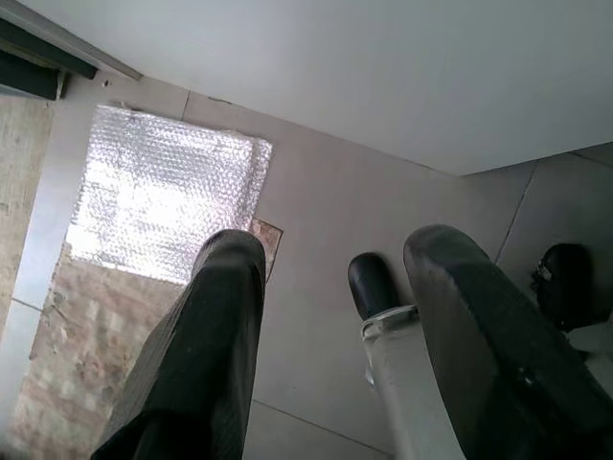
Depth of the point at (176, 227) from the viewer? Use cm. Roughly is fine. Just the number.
70
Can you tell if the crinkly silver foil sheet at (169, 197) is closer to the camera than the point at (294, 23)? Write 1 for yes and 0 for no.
0
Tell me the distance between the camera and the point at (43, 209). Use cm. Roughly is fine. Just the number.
74
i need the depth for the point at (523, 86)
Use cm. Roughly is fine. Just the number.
22
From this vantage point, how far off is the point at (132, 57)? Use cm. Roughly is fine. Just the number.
56
